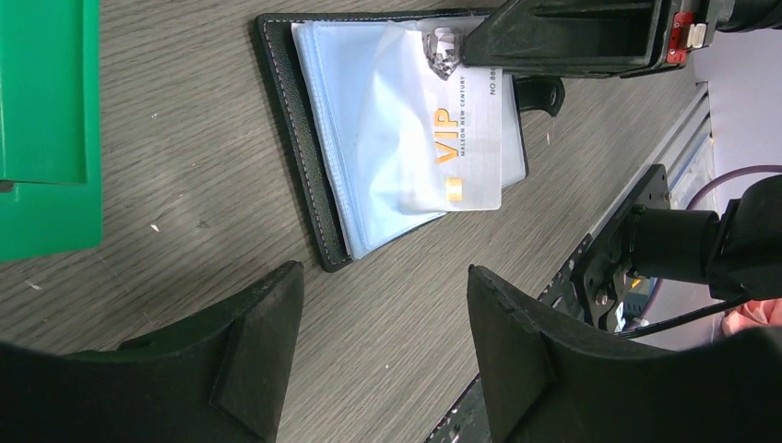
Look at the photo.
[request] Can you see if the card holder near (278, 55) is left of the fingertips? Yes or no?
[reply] yes
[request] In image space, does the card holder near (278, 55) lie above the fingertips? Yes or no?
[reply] Yes.
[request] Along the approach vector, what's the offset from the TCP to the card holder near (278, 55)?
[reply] About 64 millimetres, forward only.
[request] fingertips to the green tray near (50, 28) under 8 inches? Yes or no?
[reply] yes
